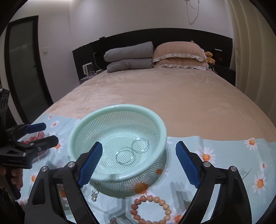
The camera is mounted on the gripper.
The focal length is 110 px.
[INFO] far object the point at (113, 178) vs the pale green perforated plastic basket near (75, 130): pale green perforated plastic basket near (75, 130)
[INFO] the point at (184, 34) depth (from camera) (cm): 112
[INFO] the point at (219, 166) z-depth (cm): 16
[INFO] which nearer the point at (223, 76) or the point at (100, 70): point at (223, 76)
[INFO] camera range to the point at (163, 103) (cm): 42
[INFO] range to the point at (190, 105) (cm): 38
